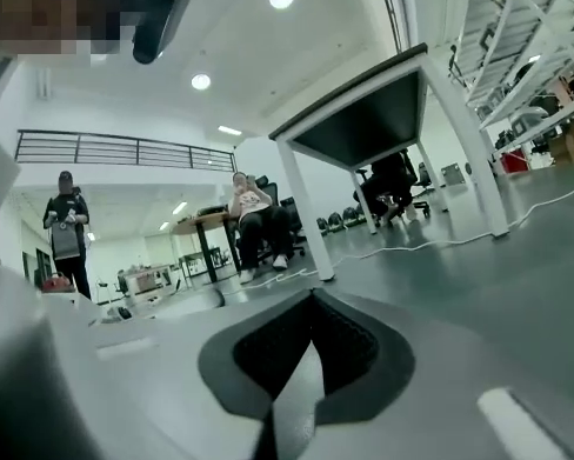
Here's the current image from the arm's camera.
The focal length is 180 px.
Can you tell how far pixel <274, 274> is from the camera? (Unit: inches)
53.2
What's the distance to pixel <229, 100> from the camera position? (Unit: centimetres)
559.3
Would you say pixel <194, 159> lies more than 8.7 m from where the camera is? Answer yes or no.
No.
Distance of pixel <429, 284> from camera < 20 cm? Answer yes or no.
No.
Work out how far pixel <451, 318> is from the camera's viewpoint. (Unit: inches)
8.9
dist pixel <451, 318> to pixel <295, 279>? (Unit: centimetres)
81.4
